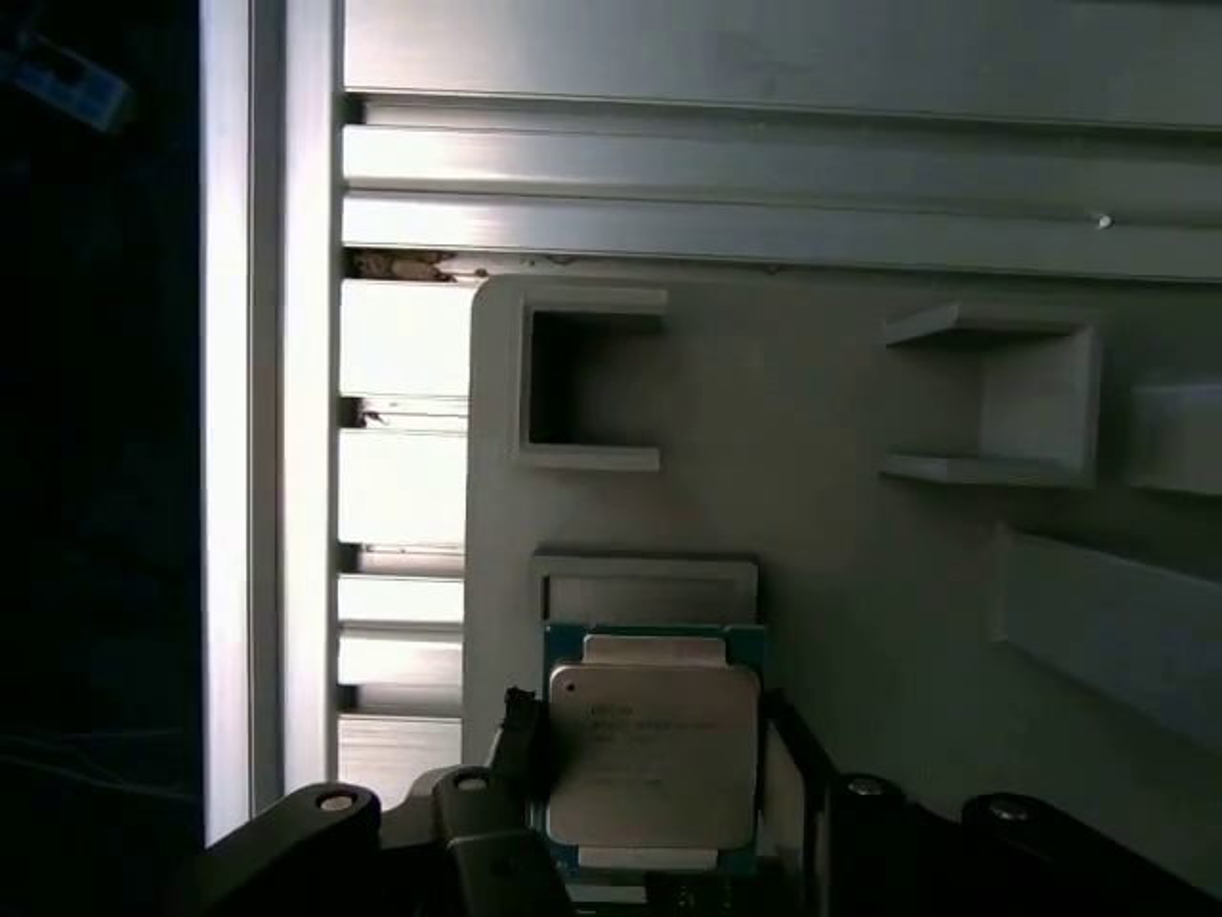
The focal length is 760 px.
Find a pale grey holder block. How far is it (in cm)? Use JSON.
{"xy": [1033, 352], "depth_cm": 17.5}
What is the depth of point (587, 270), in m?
0.202
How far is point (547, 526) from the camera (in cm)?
20.0
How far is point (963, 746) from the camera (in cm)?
20.7
